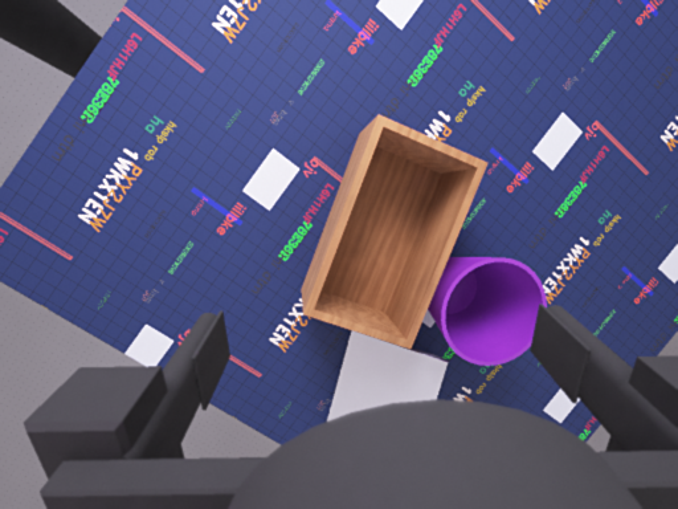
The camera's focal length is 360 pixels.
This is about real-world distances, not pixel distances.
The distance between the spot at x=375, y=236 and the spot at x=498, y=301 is 120 mm.
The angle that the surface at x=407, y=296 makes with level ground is 90°.
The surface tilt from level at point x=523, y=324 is 81°.
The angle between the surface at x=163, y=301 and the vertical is 90°.
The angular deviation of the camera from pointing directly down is 11°.
